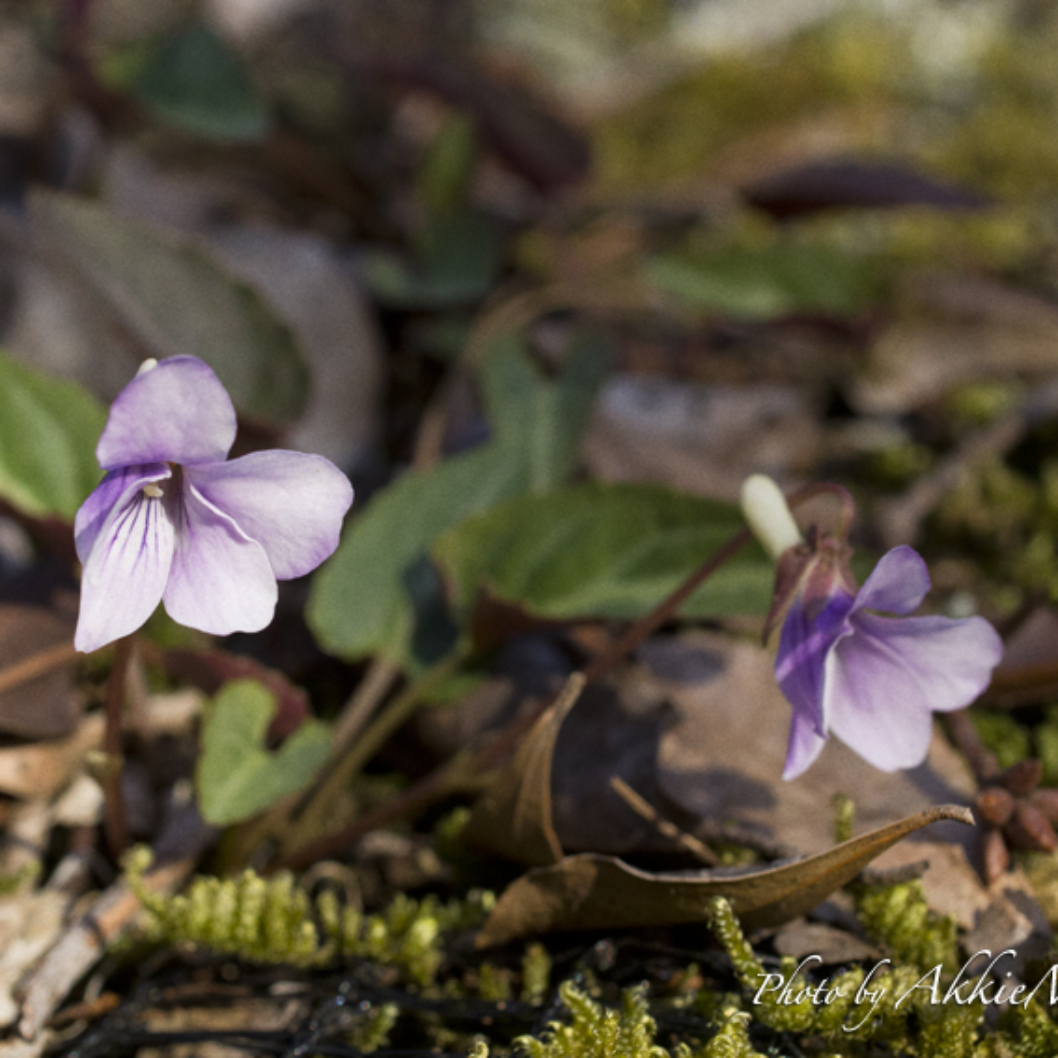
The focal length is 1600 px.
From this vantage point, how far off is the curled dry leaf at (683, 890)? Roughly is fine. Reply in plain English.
The image puts the curled dry leaf at (683, 890) at a depth of 10 cm.
